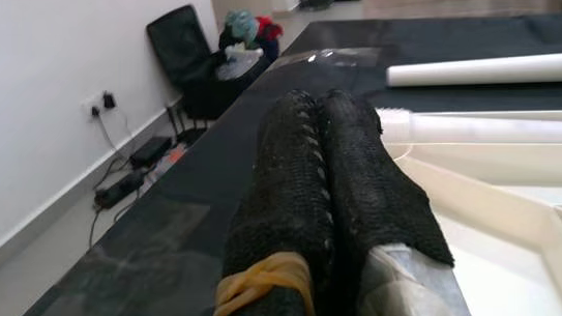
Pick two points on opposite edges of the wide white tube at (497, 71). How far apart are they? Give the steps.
True span ≈ 2.7 cm
Opposite edges: (497, 58), (497, 83)
Span in the image = 83 - 58 = 25 px
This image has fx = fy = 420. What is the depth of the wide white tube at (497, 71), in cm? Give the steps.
Distance from the camera = focal length × true span / span in the image = 420 × 2.7 / 25 = 45.4 cm
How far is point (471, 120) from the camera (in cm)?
32.7
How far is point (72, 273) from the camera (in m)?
0.306
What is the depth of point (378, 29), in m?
0.736
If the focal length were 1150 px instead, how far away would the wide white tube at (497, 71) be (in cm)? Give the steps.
Distance from the camera = focal length × true span / span in the image = 1150 × 2.7 / 25 = 124.2 cm
